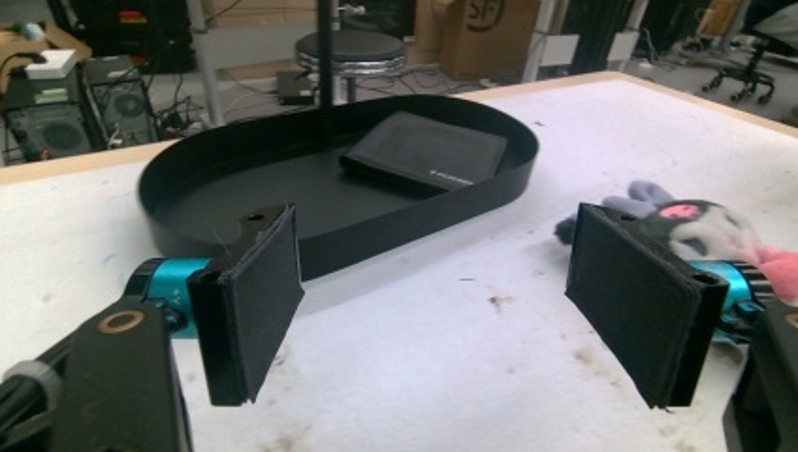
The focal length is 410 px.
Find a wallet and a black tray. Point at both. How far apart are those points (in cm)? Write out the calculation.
Wallet: pixel (420, 153), depth ≈ 32.0 cm
Black tray: pixel (256, 164), depth ≈ 31.6 cm
Offset across the image ≈ 12.7 cm
Depth offset = 32.0 - 31.6 = 0.4 cm
Straight-line distance = sqrt(offset across the image^2 + depth offset^2) = sqrt(12.7^2 + 0.4^2) = 12.7 cm
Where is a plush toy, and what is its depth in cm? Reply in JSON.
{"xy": [697, 226], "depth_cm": 20.5}
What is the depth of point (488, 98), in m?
0.494
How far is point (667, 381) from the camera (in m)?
0.072
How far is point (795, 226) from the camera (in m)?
0.307
